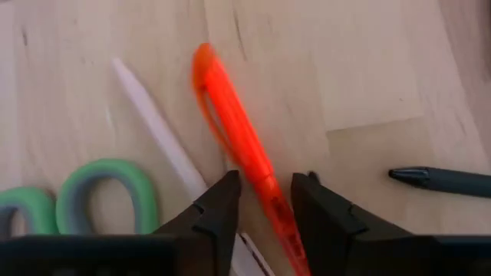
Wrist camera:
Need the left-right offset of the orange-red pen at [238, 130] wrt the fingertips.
Left: 1.2 centimetres.

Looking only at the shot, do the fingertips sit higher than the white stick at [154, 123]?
No.

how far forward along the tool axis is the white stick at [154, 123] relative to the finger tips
0.9 centimetres.

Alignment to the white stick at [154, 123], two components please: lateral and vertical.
Left: 4.9 centimetres; up: 2.4 centimetres.

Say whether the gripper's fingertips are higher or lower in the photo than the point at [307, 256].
Higher.

